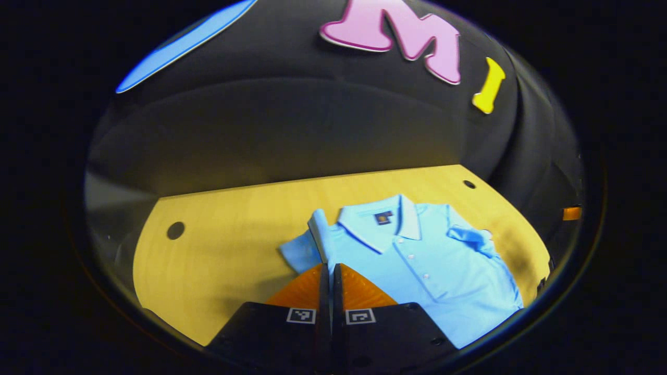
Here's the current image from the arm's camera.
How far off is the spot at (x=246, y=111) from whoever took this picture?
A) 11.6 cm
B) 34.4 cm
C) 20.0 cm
C)
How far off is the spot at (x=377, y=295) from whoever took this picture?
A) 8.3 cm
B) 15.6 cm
A)
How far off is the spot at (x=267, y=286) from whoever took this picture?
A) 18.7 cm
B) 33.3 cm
A)
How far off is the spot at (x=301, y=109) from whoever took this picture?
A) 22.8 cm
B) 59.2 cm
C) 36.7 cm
A)
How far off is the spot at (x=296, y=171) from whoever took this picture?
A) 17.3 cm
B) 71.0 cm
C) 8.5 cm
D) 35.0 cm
D)
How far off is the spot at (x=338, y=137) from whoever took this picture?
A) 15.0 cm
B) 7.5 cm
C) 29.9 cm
C)
